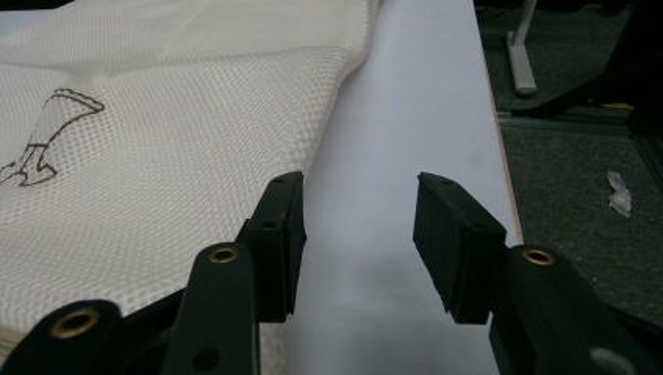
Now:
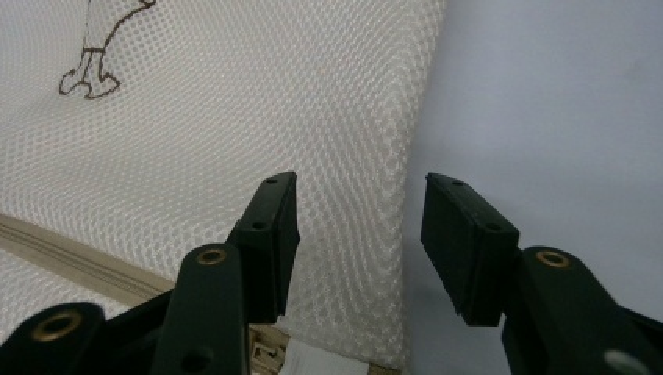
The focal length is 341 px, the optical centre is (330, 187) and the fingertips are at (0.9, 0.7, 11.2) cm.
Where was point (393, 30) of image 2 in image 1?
[281, 124]
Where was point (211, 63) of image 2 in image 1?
[144, 155]
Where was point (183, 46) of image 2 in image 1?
[122, 142]
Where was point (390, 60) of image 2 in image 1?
[277, 144]
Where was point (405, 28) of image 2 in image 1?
[289, 123]
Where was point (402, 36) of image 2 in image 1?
[286, 128]
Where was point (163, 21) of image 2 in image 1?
[108, 123]
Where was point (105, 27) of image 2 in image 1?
[53, 127]
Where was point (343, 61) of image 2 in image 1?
[246, 148]
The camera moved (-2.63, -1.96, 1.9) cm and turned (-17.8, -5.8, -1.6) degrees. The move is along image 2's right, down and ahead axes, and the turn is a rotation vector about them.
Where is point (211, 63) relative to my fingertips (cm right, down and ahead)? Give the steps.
In image 1: (144, 155)
Lens distortion: small
Without the rotation = (144, 155) rotated by (17.8, 5.8, 1.6) degrees = (176, 41)
Parallax in x = 176 − 211 = -35 px
Pixels from centre = 176 − 330 = -154 px
Depth = (focal length × move right − pixels from centre × move ahead) ÷ parallax = (341 × (-2.63) − (-154) × 1.9) ÷ (-35) = (-896.83 − (-292.6)) ÷ (-35) = -604.23 ÷ (-35) = 17.3 cm
Right of the camera = (x − centre x) × depth ÷ focal length = (211 − 330) × 17.3 ÷ 341 = -6.0 cm
Down from the camera = (y − centre y) × depth ÷ focal length = (63 − 187) × 17.3 ÷ 341 = -6.3 cm
From the fingertips = (right, down, depth) − fingertips = (-6.0, -6.3, 17.3) − (0.9, 0.7, 11.2) = (-6.9, -7.0, 6.1) cm
Would closing now pinch that exact spot? no
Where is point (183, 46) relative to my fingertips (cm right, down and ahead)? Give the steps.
In image 1: (122, 142)
Lens distortion: small, but the shift is too small to rely on once the turn is undone
Estimated depth ≈ 18.7 cm
Right of the camera = (x − centre x) × depth ÷ focal length = (183 − 330) × 18.7 ÷ 341 = -8.1 cm
Down from the camera = (y − centre y) × depth ÷ focal length = (46 − 187) × 18.7 ÷ 341 = -7.7 cm
From the fingertips = (right, down, depth) − fingertips = (-8.1, -7.7, 18.7) − (0.9, 0.7, 11.2) = (-9.0, -8.4, 7.5) cm
Would closing now pinch that exact spot? no
